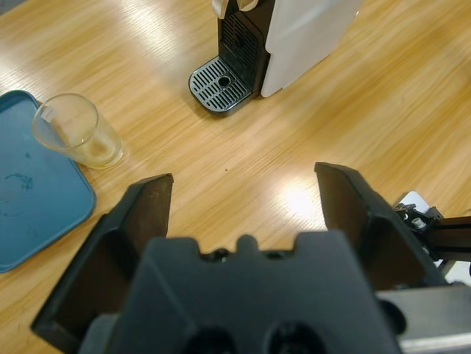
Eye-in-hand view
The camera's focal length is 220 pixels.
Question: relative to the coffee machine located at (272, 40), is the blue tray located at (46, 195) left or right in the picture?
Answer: left

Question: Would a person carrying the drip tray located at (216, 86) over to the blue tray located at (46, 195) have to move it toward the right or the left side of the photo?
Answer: left

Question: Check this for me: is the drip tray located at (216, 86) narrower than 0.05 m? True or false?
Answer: false

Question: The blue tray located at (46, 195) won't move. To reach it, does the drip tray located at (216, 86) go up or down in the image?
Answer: down

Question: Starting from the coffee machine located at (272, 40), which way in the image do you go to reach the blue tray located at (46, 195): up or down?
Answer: down

